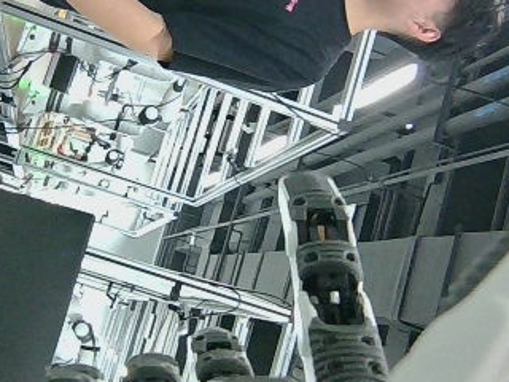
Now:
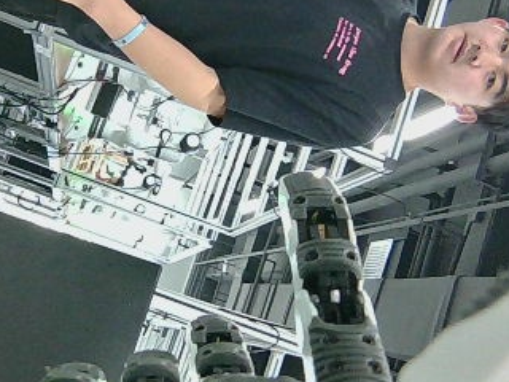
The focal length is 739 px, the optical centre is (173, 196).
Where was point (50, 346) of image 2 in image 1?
out of view
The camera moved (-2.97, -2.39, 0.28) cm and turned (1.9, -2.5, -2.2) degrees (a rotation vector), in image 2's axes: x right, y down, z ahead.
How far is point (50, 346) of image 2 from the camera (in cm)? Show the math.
In image 1: out of view, so can't triangulate
Depth ≈ 58.0 cm
